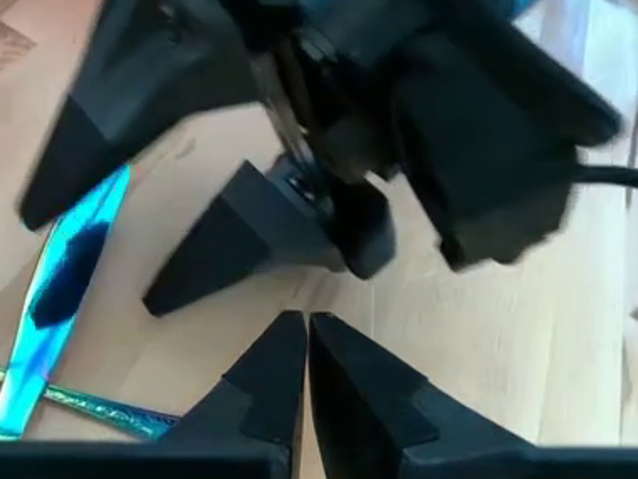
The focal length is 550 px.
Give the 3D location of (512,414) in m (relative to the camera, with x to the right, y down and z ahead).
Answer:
(0.090, 0.082, 0.270)

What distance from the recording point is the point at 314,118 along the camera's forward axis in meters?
0.186

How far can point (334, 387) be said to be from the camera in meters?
0.075

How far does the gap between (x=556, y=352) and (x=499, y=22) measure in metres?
0.212

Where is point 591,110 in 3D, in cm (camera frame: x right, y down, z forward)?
(6.8, -3.2, 14.7)

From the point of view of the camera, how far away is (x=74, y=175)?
0.146 metres

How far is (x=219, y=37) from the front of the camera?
13.3 centimetres

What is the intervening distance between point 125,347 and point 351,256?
0.333 feet

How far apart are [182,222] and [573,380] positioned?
8.45 inches

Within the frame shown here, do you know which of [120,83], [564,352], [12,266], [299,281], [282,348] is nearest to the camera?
[282,348]

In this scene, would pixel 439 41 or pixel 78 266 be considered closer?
pixel 439 41

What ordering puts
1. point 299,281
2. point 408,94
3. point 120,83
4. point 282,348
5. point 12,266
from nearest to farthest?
point 282,348, point 120,83, point 408,94, point 12,266, point 299,281

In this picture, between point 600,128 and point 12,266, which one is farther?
point 12,266

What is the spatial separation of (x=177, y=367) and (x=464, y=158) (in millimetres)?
131

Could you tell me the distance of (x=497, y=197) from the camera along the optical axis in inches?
6.27

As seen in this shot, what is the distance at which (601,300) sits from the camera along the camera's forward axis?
34.1 cm

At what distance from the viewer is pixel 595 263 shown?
1.167 feet

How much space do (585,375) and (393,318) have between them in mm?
112

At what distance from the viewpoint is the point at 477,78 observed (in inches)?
6.16

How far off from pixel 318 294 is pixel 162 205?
83 millimetres

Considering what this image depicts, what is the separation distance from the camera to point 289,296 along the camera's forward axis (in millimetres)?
250

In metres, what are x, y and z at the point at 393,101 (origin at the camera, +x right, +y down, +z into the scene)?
(0.022, -0.042, 0.169)

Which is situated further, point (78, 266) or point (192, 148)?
point (192, 148)
